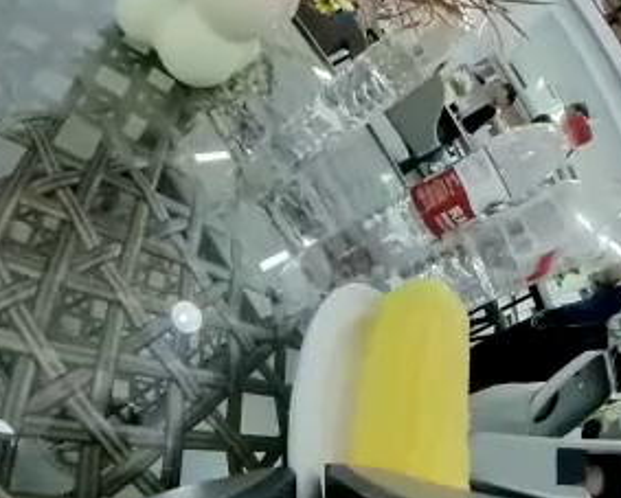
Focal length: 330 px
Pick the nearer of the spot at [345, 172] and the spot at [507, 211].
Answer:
The spot at [507, 211], I think.
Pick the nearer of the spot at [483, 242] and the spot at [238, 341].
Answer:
The spot at [238, 341], I think.
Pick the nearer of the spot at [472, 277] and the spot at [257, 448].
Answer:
The spot at [257, 448], I think.
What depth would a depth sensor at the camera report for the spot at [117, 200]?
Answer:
14.6 centimeters.
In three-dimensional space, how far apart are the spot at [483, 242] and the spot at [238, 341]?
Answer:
I'd say 20.4 centimeters.
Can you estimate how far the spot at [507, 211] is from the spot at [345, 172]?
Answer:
About 17.8 centimeters.
